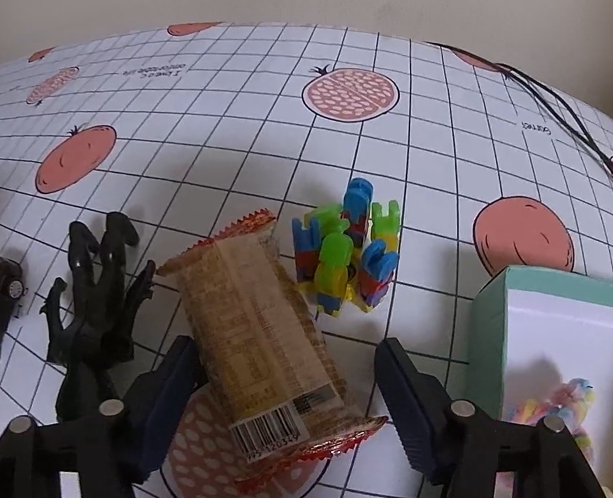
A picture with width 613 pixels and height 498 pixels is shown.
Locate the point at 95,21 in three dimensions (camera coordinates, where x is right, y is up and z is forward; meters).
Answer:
(-0.317, 0.356, 0.352)

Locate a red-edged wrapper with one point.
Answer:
(262, 333)

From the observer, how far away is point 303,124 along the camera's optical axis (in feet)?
0.628

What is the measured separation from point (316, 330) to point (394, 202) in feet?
0.167

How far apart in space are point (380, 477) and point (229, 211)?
0.135 metres

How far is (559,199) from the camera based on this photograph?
0.539 feet

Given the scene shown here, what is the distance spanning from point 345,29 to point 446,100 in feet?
0.419

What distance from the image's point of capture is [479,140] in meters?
0.187

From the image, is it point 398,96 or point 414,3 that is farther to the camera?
point 414,3

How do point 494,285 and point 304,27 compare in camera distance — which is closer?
point 494,285

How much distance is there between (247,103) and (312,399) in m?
0.183

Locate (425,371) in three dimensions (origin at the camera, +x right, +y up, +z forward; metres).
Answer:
(0.047, -0.048, 0.121)

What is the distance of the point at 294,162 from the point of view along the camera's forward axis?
175mm

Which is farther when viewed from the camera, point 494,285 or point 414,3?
point 414,3

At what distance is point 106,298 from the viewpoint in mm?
117

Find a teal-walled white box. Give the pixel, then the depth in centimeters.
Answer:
[545,322], 12.3 centimeters

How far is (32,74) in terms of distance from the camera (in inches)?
11.27

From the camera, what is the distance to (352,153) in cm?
17.9

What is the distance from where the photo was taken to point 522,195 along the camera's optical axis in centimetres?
16.5
